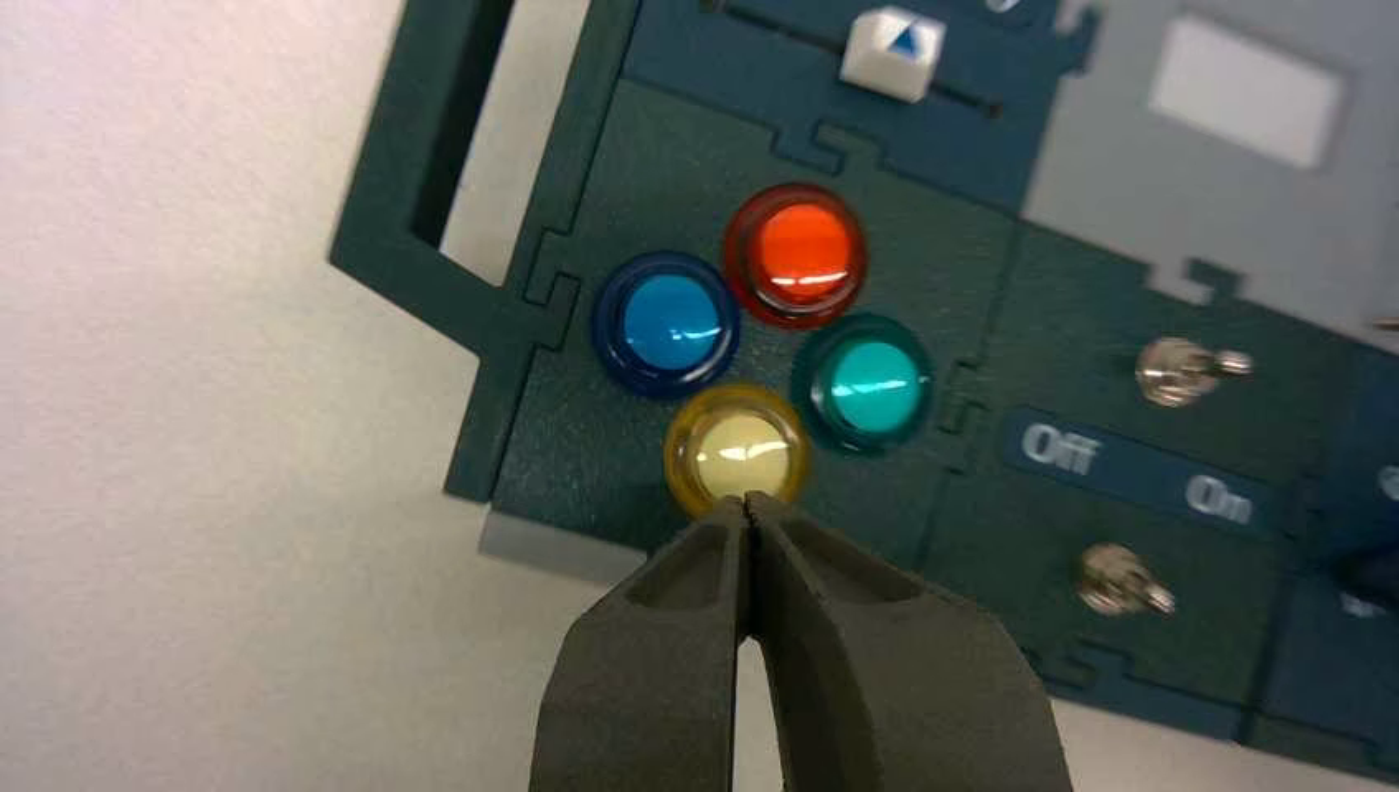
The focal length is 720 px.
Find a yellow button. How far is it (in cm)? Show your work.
Location: (739, 457)
Endpoints: (664, 459), (807, 436)
Apparent size = √((807 − 664)² + (459 − 436)²) = 145 px
Real size ≈ 3.2 cm
Depth = focal length × real size / apparent size = 720 × 3.2 / 145 = 15.9 cm
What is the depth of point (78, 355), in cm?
15.1
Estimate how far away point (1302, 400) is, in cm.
18.2
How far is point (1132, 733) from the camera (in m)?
0.183
